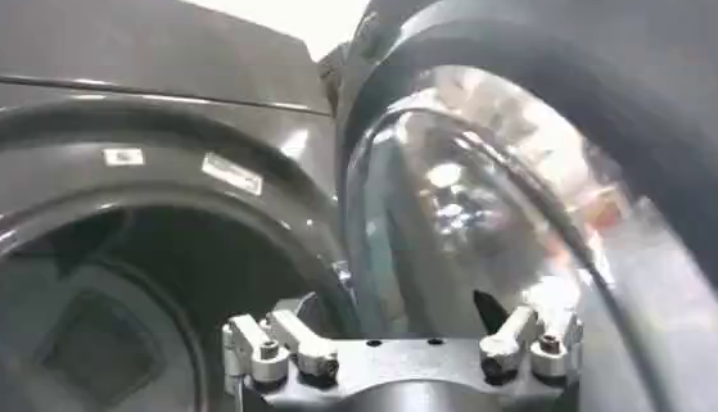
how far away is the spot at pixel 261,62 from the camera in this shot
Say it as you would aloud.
twenty-three inches
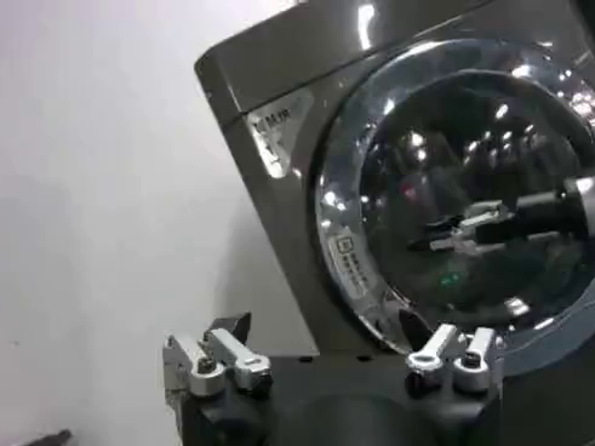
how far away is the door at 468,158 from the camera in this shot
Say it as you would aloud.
twenty-six inches
